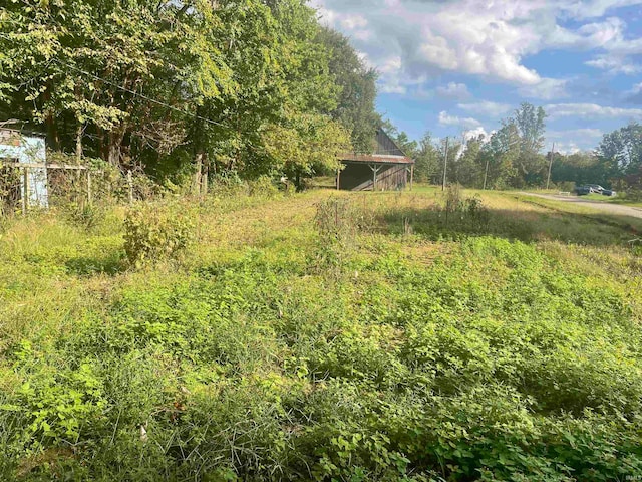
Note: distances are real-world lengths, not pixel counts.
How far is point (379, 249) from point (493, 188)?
45481mm

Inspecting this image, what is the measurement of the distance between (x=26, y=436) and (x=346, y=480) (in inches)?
76.6

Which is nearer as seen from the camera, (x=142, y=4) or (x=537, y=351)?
(x=537, y=351)

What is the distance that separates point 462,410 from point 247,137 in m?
17.4

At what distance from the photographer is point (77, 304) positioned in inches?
173

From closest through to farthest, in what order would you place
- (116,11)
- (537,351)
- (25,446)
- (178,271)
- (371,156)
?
(25,446), (537,351), (178,271), (116,11), (371,156)

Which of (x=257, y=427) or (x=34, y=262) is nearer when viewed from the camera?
(x=257, y=427)

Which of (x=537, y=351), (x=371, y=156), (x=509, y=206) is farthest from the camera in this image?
(x=371, y=156)

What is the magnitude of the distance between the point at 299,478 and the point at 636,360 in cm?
360

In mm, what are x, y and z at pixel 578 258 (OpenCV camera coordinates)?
(5319, 363, 8125)

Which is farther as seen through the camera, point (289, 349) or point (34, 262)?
point (34, 262)

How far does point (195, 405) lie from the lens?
2809 millimetres

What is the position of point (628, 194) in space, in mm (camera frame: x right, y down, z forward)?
(26081, -3957, 33344)

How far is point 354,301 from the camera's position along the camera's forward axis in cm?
538

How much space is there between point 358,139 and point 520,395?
31.6 metres

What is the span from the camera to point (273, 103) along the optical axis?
16.6 metres

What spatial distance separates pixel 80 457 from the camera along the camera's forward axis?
2.40m

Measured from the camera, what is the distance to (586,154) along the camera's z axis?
187 feet

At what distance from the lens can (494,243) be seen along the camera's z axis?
895 cm

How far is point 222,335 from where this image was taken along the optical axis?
387 cm

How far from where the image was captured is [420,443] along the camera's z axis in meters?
2.53

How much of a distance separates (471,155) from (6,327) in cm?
5703

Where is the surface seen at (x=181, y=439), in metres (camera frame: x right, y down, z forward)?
(-0.92, 1.30, 2.57)
